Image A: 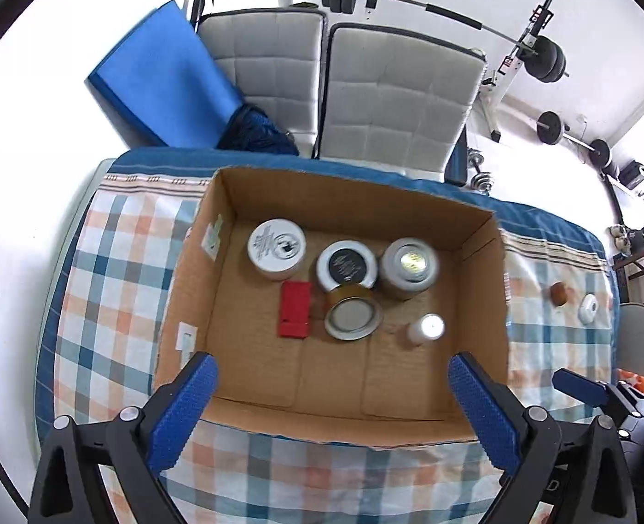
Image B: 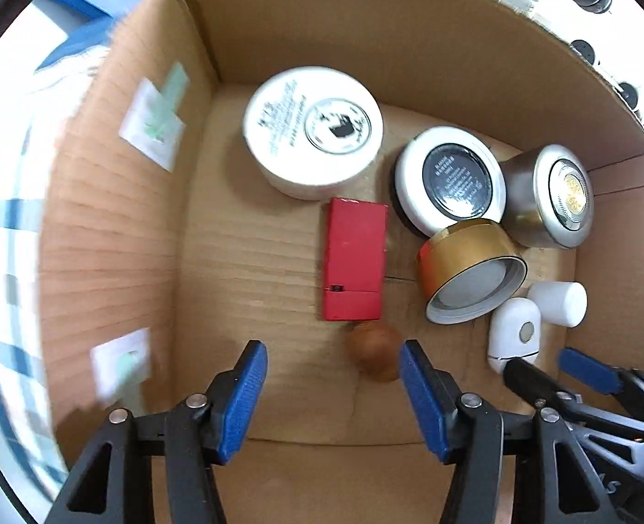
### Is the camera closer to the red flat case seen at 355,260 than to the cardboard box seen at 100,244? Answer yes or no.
no

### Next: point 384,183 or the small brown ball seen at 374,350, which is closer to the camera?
The small brown ball seen at 374,350 is in front.

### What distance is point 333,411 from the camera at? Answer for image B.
It's about 16.4 cm away.

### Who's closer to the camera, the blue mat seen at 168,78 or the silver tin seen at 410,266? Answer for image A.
Looks like the silver tin.

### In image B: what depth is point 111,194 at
The camera is 8.7 cm from point 111,194.

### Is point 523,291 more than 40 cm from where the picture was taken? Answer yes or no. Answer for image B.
no

